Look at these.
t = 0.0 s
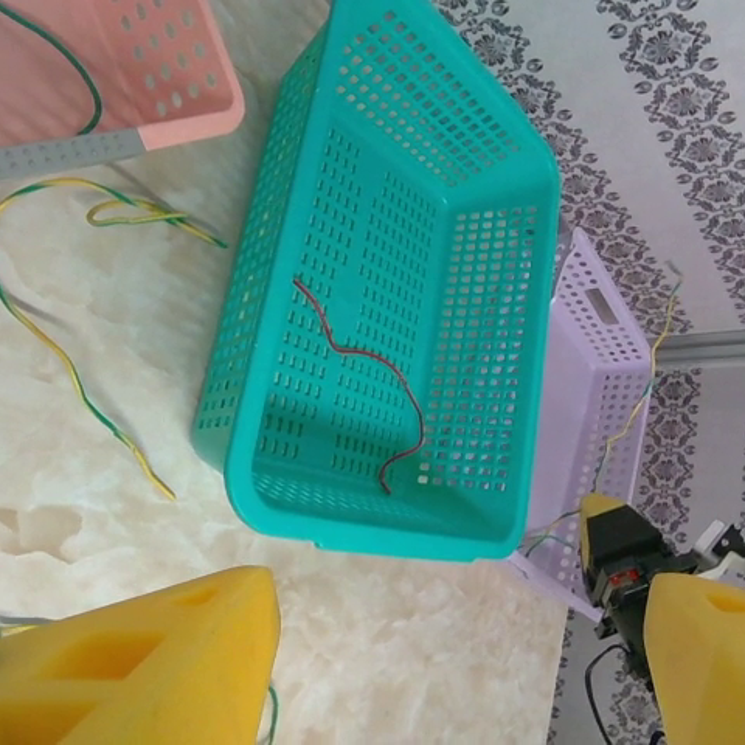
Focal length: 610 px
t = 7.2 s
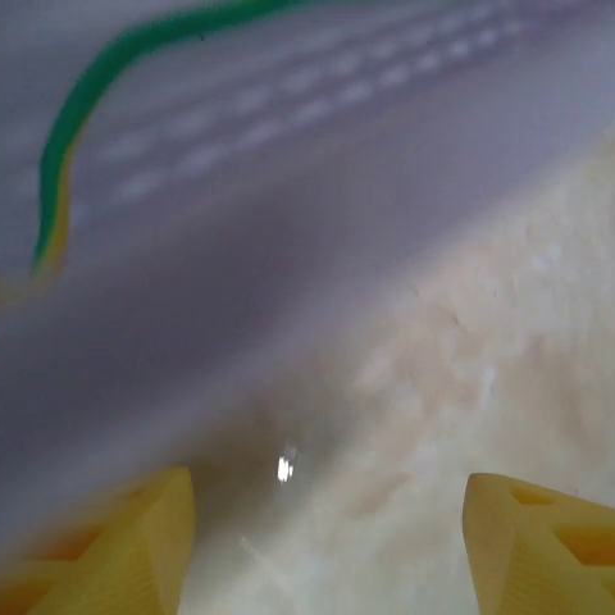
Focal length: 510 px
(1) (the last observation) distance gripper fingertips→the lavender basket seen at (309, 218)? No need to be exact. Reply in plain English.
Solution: The lavender basket seen at (309, 218) is 0.07 m away.
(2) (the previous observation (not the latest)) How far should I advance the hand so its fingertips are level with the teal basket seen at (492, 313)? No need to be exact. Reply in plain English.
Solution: The teal basket seen at (492, 313): 0.43 m.
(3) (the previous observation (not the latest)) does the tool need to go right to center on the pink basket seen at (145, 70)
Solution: No.
